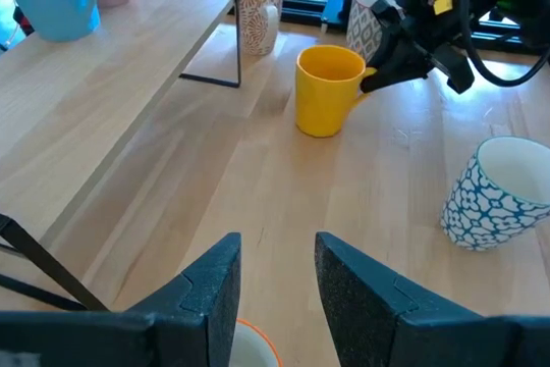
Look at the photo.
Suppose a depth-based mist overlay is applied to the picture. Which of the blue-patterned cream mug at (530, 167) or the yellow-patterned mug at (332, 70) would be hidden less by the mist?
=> the blue-patterned cream mug
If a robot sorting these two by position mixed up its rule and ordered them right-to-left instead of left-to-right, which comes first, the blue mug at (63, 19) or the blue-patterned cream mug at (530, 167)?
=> the blue-patterned cream mug
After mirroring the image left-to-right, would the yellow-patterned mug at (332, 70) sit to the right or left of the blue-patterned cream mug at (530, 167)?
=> right
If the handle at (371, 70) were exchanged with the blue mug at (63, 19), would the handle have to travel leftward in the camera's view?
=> yes
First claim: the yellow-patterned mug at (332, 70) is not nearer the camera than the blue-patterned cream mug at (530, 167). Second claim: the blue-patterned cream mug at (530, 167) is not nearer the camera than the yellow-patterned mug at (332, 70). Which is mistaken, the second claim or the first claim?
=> the second claim
